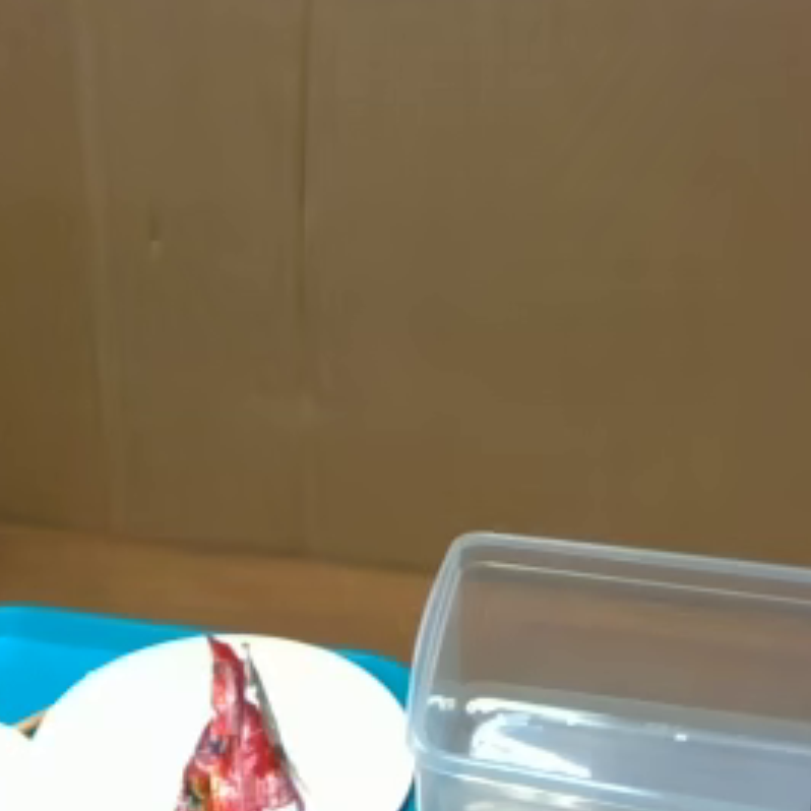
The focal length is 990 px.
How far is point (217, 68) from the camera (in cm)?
60.3
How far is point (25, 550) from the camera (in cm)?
71.6
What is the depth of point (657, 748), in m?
0.508
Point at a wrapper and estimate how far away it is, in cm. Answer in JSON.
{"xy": [233, 769], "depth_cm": 44.3}
